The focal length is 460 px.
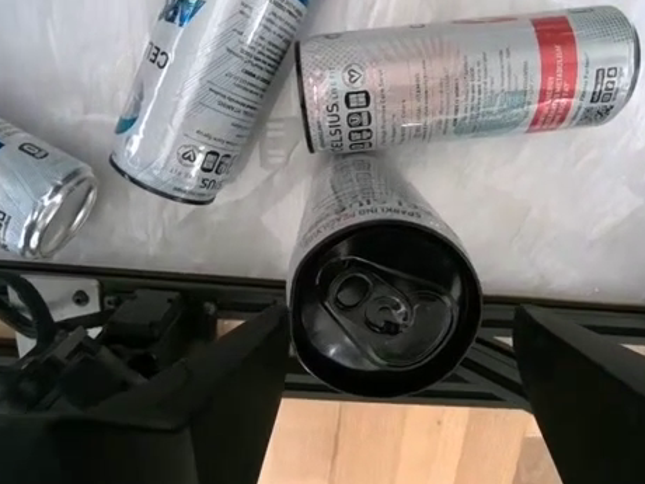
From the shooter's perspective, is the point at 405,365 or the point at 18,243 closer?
the point at 405,365

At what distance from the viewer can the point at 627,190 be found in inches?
10.57

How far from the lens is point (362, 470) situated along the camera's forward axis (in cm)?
33.6

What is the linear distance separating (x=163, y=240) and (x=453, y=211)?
0.177 m

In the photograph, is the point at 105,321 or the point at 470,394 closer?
the point at 105,321

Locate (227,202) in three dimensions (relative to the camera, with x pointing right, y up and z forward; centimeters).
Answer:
(-5.5, 2.3, 27.3)

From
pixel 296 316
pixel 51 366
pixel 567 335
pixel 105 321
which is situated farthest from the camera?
pixel 105 321

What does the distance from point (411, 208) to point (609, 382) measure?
76 millimetres

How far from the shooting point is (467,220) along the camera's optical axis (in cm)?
27.5

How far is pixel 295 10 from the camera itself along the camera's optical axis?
0.675 ft

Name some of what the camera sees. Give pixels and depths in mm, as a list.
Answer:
- upright can (384,310): 126 mm

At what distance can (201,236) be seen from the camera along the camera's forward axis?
281 millimetres

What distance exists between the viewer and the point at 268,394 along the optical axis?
0.295ft

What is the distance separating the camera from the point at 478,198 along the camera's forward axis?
270mm

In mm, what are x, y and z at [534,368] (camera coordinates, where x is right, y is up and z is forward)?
(44, -26, 90)

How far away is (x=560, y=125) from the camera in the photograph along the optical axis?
210mm

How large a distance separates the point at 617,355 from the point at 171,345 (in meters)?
0.210

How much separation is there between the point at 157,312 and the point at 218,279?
47 mm
